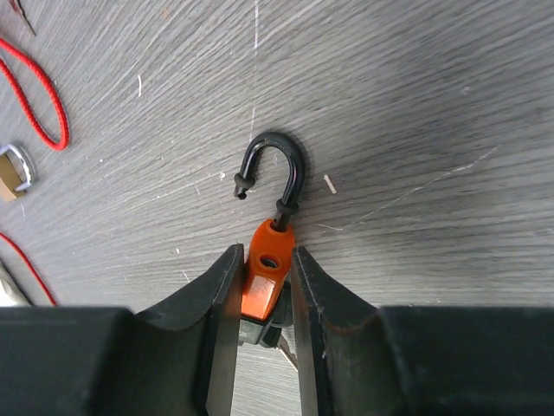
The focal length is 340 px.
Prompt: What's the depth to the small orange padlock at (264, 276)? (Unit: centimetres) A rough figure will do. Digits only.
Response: 14

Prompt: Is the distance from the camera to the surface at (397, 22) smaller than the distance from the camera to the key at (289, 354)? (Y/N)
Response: Y.

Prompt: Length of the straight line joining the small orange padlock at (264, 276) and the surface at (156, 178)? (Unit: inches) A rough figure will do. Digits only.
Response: 5

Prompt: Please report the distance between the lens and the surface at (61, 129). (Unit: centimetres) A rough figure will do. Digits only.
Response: 27

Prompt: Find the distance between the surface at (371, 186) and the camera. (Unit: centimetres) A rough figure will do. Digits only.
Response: 14

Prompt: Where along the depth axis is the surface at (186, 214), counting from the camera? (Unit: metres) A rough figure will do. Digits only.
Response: 0.22

